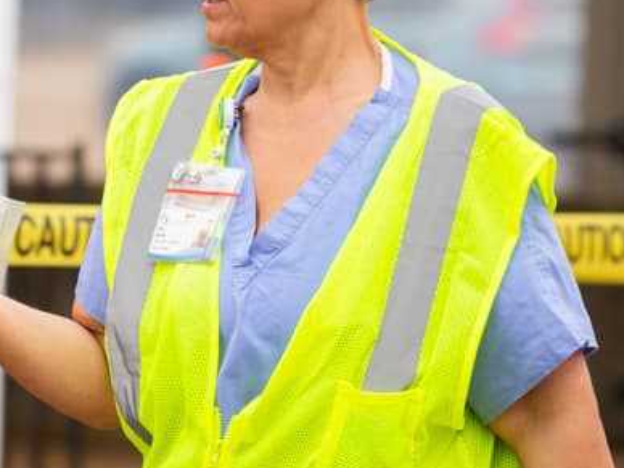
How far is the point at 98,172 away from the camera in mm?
22885

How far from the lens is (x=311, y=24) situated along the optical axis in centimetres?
554

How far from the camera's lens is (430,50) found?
23079mm

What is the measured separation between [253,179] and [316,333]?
33 centimetres

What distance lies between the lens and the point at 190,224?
215 inches

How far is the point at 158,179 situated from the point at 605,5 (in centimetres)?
1792

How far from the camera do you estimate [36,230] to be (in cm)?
953

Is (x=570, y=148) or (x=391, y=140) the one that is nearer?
(x=391, y=140)

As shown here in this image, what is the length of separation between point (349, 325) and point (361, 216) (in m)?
0.16

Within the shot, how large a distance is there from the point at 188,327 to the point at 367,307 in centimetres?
21

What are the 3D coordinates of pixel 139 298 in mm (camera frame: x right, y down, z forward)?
(-204, 76, 5451)

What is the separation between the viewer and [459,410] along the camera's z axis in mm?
5369

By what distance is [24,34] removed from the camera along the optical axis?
23143 mm

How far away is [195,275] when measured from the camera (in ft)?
17.7

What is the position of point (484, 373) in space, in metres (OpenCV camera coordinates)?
(0.20, 0.16, 5.40)

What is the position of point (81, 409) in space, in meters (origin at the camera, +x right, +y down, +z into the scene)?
(-0.29, 0.22, 5.75)

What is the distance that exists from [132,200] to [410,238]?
43 cm

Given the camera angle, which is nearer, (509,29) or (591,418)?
(591,418)

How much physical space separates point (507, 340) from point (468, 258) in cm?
11

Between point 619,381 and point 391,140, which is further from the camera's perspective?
point 619,381

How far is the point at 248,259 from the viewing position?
5.40 meters
